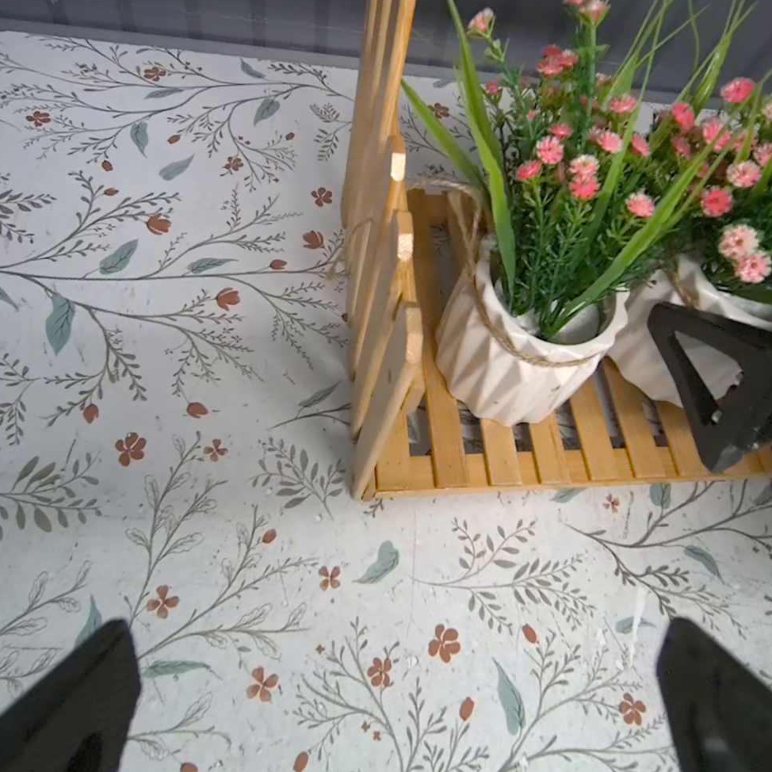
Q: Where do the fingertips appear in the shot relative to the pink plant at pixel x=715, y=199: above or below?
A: Below.
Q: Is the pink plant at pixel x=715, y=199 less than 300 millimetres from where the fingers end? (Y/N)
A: Y.
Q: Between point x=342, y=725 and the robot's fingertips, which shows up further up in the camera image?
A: The robot's fingertips.
